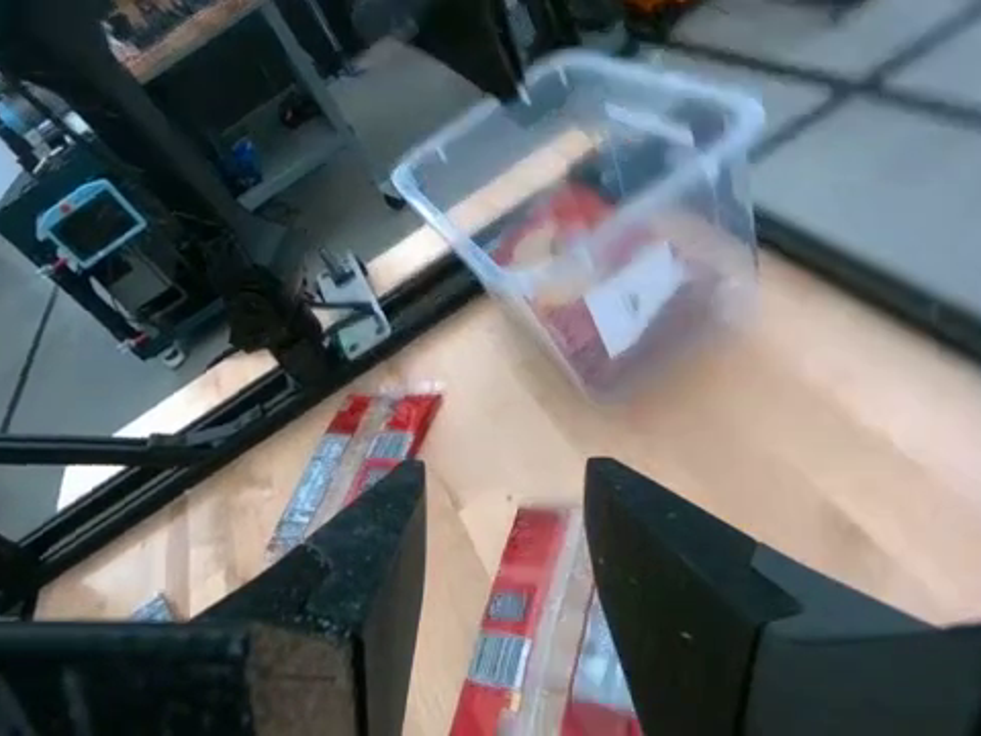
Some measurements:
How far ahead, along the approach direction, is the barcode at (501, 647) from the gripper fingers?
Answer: Approximately 20 centimetres
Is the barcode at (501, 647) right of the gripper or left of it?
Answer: Right
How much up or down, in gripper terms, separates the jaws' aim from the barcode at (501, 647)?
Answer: Down: 22 centimetres
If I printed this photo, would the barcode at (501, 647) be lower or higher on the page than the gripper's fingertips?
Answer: Lower
